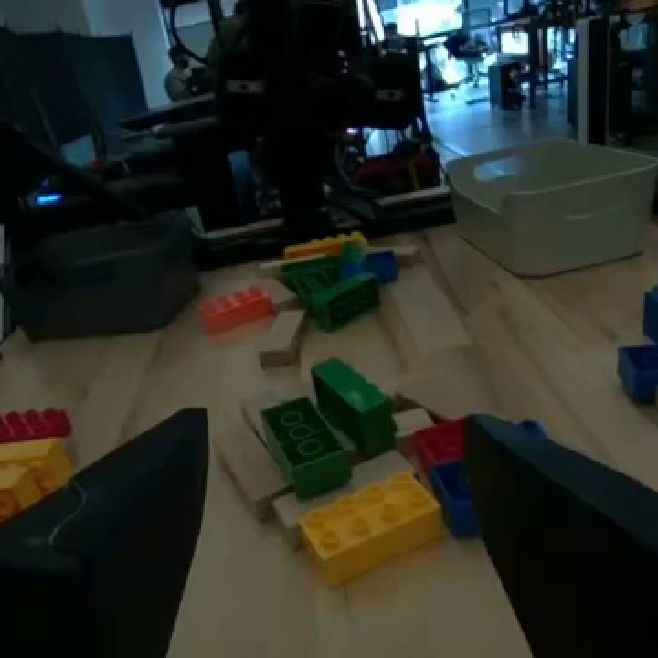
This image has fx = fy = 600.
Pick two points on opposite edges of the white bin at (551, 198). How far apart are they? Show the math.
Real span ≈ 18.5 cm
Edge pixels: (460, 226), (654, 184)
Span in pixels = sqrt((654 - 460)^2 + (226 - 184)^2) = 198 px
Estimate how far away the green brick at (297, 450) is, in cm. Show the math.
Real span ≈ 3.4 cm
Edge pixels: (279, 462), (331, 431)
Span in pixels = sqrt((331 - 279)^2 + (462 - 431)^2) = 61 px
Depth = focal length * real span / span in pixels = 600 * 3.4 / 61 = 33.4 cm
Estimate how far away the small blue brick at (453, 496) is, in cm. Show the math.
Real span ≈ 3.7 cm
Edge pixels: (445, 462), (463, 537)
Span in pixels = sqrt((463 - 445)^2 + (537 - 462)^2) = 77 px
Depth = focal length * real span / span in pixels = 600 * 3.7 / 77 = 28.8 cm
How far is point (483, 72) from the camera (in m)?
4.193
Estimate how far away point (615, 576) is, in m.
0.066
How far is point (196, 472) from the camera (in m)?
0.096
